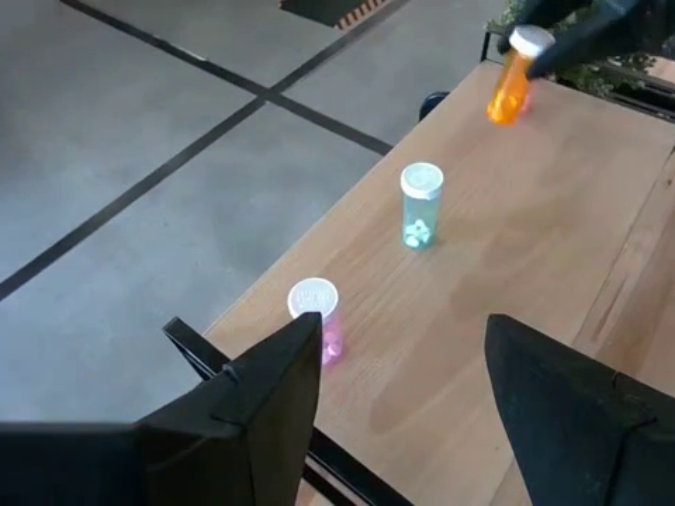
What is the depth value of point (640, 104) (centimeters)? Somewhere near 59 cm.
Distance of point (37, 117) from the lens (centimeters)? About 216 cm.
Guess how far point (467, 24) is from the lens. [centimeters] I'd say 239 cm.
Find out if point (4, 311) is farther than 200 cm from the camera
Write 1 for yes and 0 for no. 0
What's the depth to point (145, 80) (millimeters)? I'd say 2274 mm.
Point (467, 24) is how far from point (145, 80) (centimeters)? Straight line: 167 cm.
